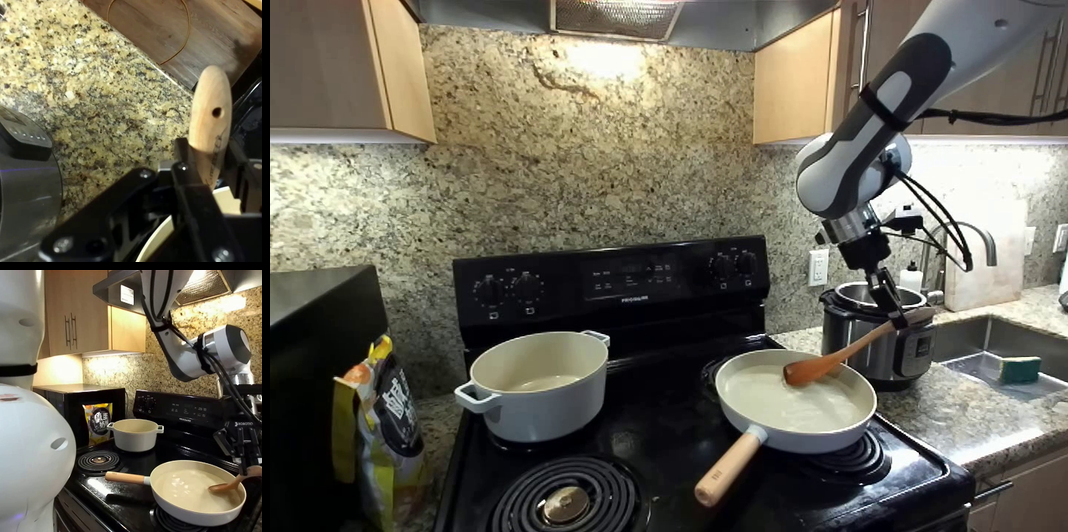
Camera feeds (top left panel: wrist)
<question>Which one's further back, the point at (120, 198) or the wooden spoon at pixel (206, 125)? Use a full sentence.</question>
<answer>For the point at (120, 198) versus the wooden spoon at pixel (206, 125), the deeper object is the wooden spoon at pixel (206, 125).</answer>
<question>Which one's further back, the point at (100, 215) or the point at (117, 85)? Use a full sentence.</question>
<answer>For the point at (100, 215) versus the point at (117, 85), the deeper object is the point at (117, 85).</answer>
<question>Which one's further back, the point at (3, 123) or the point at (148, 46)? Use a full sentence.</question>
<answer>For the point at (3, 123) versus the point at (148, 46), the deeper object is the point at (148, 46).</answer>
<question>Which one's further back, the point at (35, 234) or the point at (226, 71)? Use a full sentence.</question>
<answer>For the point at (35, 234) versus the point at (226, 71), the deeper object is the point at (226, 71).</answer>
